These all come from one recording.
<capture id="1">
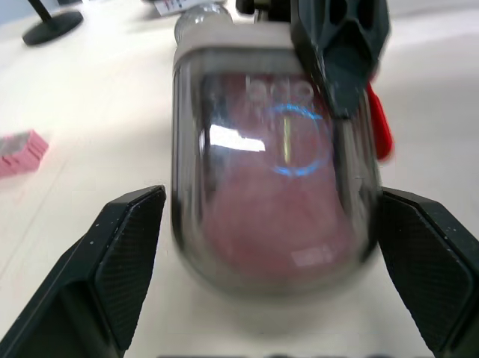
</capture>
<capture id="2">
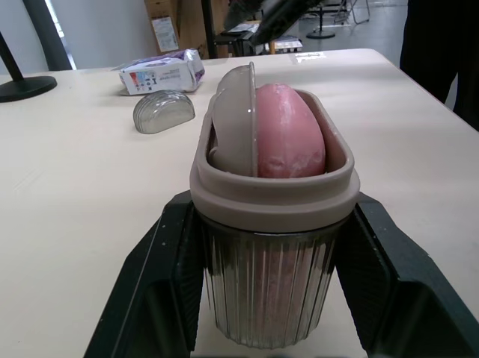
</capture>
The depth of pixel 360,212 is 72 mm.
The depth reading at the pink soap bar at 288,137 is 68 mm.
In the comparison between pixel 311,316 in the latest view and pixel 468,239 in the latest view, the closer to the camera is pixel 311,316 in the latest view.
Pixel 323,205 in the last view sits 63 mm from the camera.
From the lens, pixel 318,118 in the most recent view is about 84 mm away.
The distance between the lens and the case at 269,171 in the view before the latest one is 87 mm.
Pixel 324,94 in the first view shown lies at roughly 89 mm from the camera.
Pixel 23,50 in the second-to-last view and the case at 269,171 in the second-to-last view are 539 mm apart.
